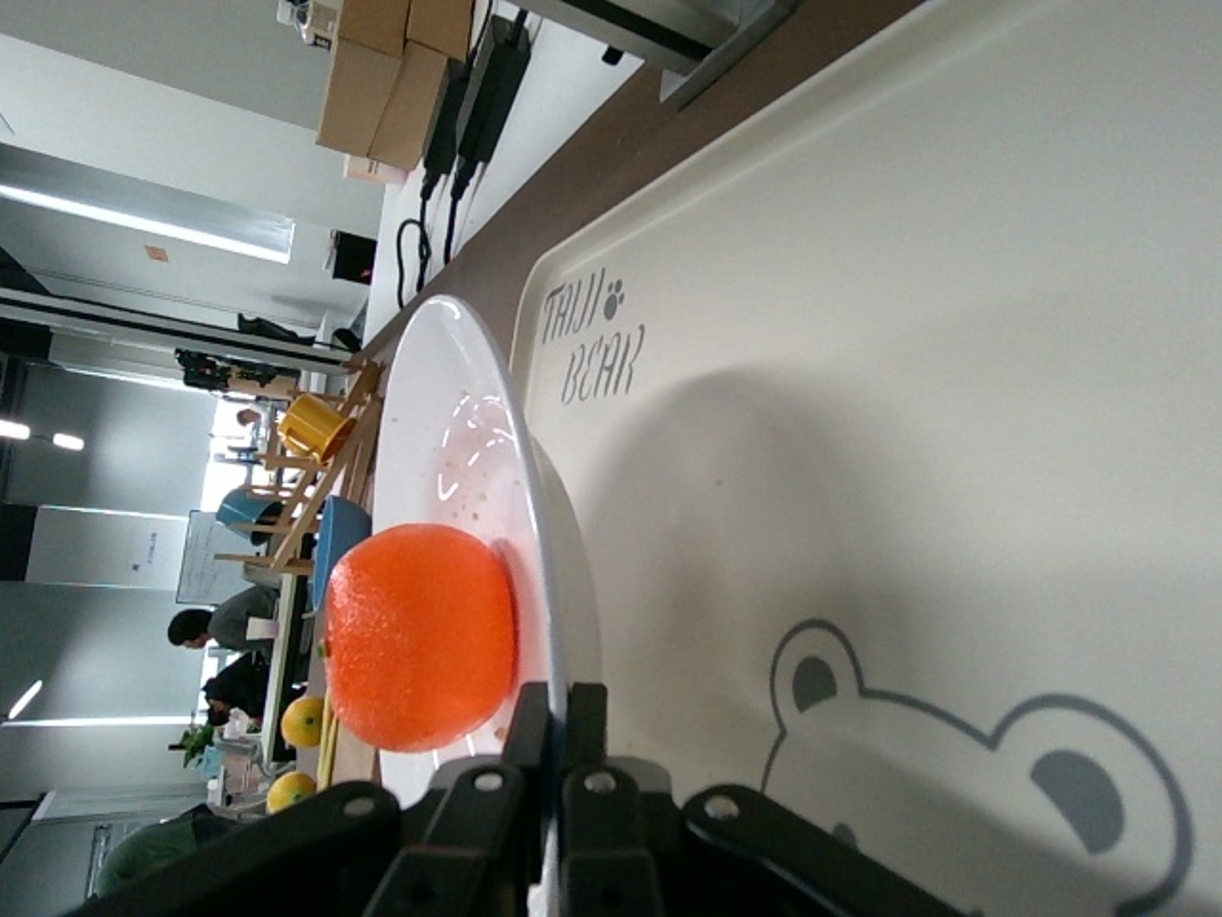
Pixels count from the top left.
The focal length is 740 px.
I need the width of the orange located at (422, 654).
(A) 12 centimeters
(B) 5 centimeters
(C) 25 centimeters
B
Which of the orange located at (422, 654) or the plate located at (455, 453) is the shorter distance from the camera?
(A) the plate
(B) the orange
B
